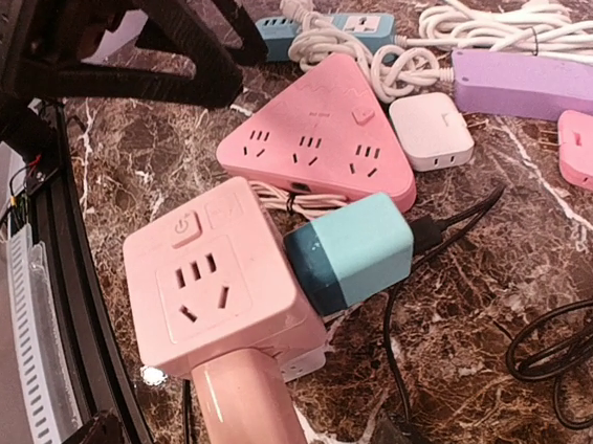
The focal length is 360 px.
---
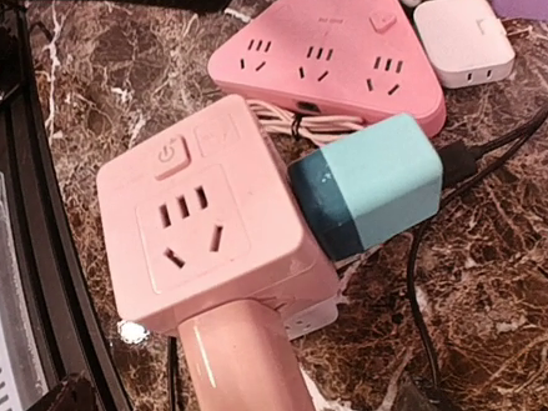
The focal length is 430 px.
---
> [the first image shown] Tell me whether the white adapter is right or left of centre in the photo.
Right
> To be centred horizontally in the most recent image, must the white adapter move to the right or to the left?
Left
